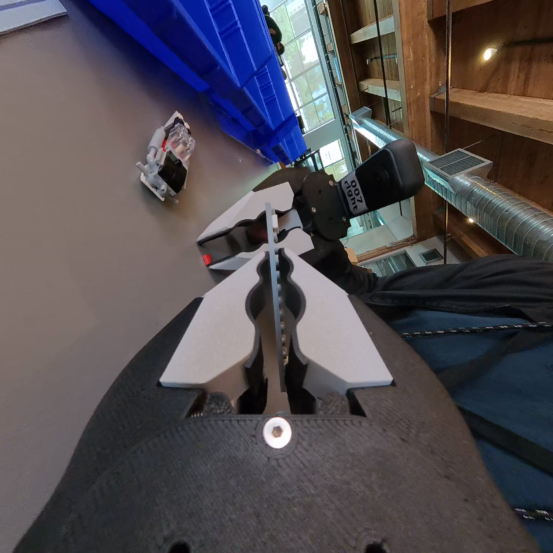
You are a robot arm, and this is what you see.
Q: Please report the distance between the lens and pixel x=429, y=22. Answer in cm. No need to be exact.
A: 340 centimeters, roughly.
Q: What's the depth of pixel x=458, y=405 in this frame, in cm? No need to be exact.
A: 24 centimeters or so.
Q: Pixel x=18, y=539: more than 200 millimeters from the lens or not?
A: Nope.
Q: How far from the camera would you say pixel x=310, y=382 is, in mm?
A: I'd say 71 millimeters.
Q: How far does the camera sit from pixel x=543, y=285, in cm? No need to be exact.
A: The depth is 28 centimeters.
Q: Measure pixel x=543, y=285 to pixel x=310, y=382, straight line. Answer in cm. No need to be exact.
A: That's roughly 38 centimeters.
